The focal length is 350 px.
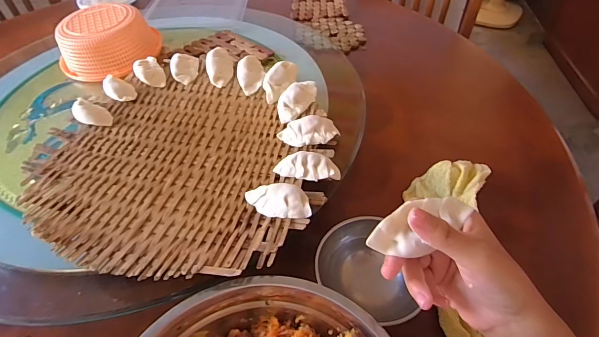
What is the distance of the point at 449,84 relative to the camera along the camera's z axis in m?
0.603

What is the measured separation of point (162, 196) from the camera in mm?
397

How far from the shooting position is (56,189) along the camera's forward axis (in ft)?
1.318

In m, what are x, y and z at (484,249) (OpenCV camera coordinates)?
(0.120, 0.053, 0.228)

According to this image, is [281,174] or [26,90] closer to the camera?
[281,174]

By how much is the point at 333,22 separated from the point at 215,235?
0.619 metres

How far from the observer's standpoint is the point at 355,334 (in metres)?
0.303

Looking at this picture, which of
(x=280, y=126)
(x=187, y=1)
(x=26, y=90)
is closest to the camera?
(x=280, y=126)

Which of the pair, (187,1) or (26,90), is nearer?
(26,90)

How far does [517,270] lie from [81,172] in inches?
18.02

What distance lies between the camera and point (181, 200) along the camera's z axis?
1.288ft

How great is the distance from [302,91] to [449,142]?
0.234 metres

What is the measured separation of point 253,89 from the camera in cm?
53.1

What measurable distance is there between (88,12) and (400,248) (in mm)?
642

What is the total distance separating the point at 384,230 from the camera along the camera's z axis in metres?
0.253

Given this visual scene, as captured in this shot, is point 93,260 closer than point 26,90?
Yes

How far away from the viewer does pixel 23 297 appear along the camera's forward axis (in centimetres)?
34.4

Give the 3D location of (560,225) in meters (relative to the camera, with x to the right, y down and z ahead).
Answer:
(0.319, 0.069, 0.431)

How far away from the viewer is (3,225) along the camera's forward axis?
1.329 ft

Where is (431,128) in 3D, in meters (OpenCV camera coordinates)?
(0.204, -0.062, 0.544)

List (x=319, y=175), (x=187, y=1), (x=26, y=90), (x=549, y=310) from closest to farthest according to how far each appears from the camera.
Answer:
(x=549, y=310), (x=319, y=175), (x=26, y=90), (x=187, y=1)

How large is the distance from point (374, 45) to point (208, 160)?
461mm

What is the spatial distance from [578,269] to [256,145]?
1.331 ft
